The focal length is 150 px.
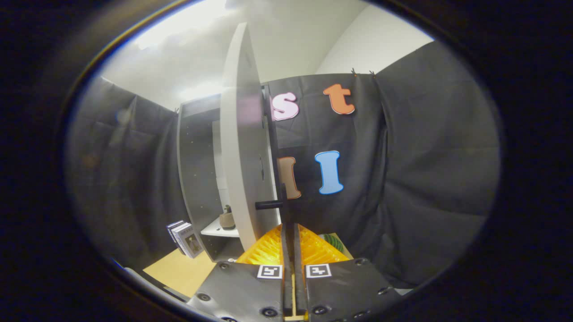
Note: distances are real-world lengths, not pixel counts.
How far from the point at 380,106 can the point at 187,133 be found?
1.214m

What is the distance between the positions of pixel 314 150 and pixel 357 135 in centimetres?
33.0

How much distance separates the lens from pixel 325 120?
3.082 ft

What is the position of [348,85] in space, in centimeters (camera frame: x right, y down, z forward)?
(43.9, -71.5, 89.2)

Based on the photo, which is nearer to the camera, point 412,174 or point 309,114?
point 412,174

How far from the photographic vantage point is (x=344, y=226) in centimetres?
100.4

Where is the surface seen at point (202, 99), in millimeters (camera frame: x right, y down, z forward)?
(-367, -325, 468)

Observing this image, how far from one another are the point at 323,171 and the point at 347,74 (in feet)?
3.054

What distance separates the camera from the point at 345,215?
99.2 centimetres

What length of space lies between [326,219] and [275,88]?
119.8 centimetres

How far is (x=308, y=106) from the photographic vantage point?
0.945 m

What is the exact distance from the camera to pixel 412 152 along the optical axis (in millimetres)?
670

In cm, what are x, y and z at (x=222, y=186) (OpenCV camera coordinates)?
(-38.9, 13.1, 77.2)

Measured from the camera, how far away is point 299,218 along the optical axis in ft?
3.397

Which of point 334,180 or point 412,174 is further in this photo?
point 334,180

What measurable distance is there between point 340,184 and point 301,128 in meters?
0.519

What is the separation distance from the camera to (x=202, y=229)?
20.03 inches

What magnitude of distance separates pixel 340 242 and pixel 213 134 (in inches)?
41.44

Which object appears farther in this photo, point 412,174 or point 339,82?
point 339,82

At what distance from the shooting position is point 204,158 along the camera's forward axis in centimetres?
64.7

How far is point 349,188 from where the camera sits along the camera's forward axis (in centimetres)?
96.4
